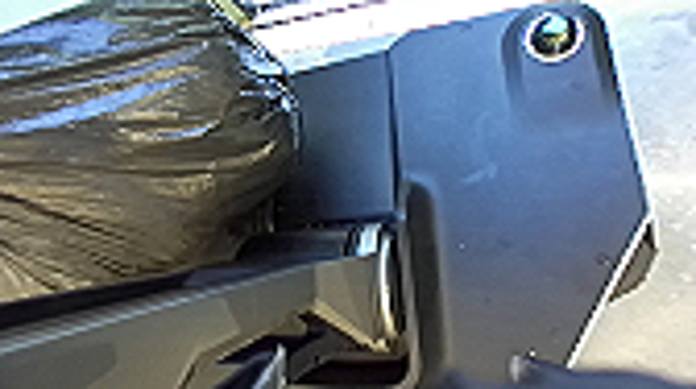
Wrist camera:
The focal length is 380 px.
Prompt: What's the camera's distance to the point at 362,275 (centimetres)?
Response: 33.8

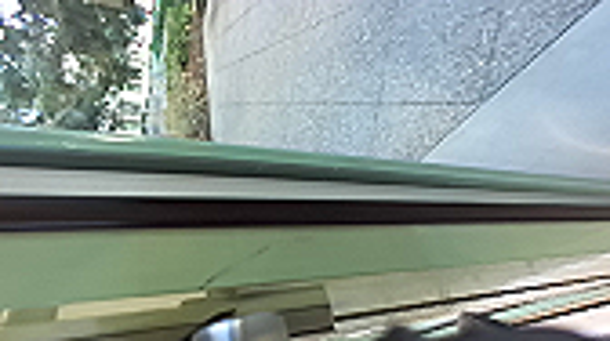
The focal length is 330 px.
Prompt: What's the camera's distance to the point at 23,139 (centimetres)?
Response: 15.9

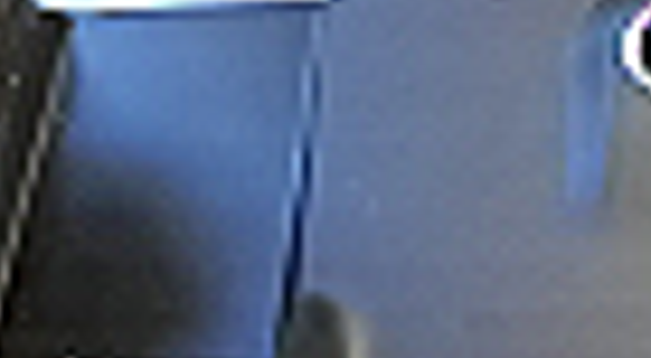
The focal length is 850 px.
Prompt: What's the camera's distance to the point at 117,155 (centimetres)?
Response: 51.4

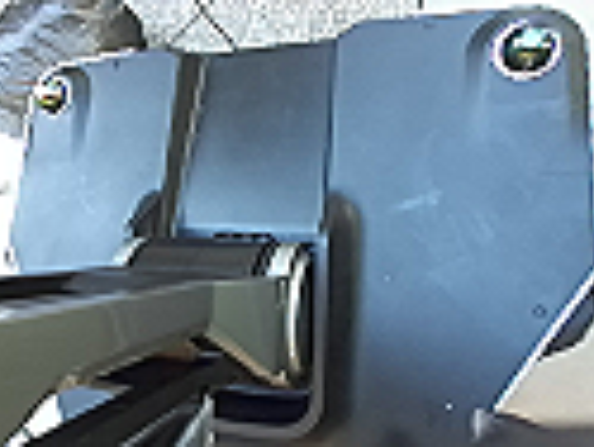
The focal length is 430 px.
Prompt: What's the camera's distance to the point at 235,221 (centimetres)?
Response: 48.6

